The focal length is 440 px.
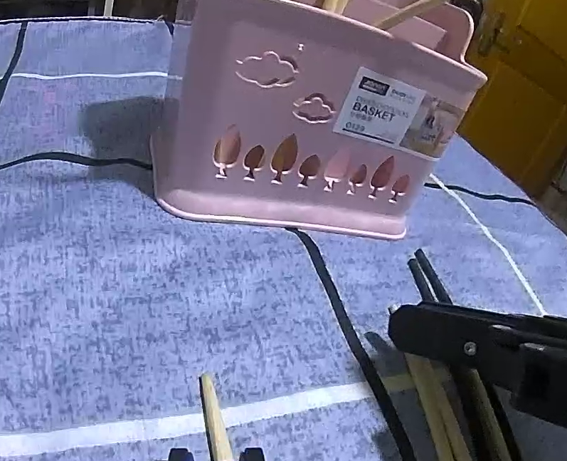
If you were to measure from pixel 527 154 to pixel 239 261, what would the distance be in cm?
199.1

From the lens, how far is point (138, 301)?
0.507ft

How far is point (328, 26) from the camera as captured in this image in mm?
167

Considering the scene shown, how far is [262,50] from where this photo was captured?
170 mm

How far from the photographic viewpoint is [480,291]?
24.2 centimetres

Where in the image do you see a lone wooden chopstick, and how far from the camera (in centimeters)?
(225,457), 11.8 centimeters

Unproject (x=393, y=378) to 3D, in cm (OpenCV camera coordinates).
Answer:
(4.6, 5.8, 16.8)

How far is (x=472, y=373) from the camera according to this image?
0.184 metres

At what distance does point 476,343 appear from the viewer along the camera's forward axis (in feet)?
0.461

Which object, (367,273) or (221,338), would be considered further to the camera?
(367,273)

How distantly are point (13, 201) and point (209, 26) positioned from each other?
116mm

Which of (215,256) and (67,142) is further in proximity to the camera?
(67,142)

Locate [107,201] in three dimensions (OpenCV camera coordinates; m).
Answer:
(-0.081, -0.016, 0.194)

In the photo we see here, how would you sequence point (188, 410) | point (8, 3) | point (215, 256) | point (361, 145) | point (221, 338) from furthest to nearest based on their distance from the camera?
point (8, 3) → point (361, 145) → point (215, 256) → point (221, 338) → point (188, 410)

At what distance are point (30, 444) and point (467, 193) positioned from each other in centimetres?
36.2

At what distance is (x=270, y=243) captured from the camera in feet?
0.672

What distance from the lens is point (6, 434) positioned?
0.098 metres

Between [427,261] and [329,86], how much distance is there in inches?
4.46
